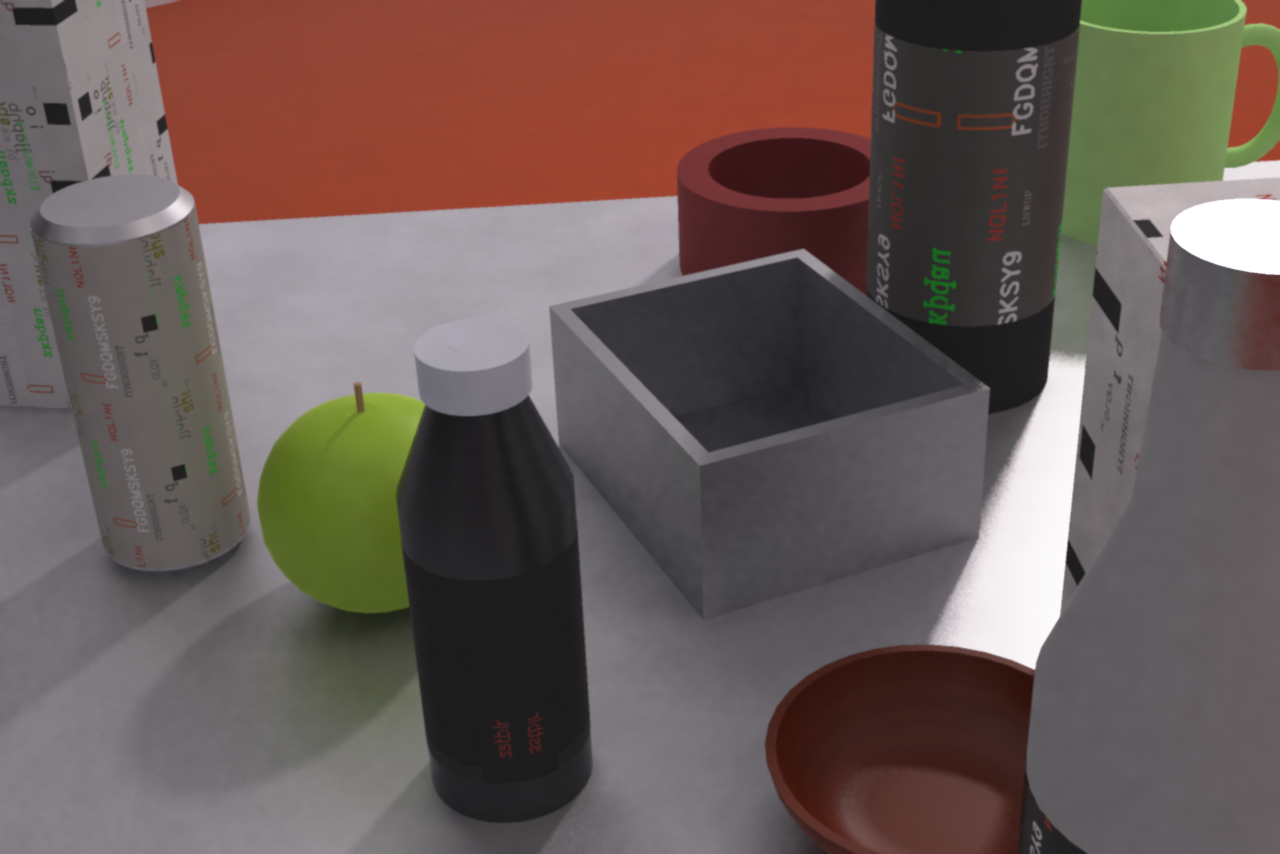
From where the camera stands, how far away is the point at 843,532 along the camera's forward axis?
1.948 ft

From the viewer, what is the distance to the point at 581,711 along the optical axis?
502 millimetres

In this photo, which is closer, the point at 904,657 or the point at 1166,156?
the point at 904,657

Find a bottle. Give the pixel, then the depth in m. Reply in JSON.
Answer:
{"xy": [493, 581], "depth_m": 0.461}

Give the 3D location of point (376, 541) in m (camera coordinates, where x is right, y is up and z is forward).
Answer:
(-0.084, -0.037, 0.555)

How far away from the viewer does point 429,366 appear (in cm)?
44.4

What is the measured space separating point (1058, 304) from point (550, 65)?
2.395 metres

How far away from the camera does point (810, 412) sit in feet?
2.292

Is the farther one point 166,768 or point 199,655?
point 199,655

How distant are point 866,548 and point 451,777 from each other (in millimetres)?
176

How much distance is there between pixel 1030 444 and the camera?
67.7cm

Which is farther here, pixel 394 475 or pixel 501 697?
pixel 394 475

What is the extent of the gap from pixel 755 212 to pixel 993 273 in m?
0.135

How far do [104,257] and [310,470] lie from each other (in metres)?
0.094

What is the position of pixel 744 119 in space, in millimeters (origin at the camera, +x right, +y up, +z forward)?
(168, 495, 2804)

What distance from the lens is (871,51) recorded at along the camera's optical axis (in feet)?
10.101

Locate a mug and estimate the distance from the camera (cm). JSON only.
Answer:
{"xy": [1157, 99], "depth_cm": 79.2}

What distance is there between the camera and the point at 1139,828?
1.030 feet

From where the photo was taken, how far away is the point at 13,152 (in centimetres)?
67.2
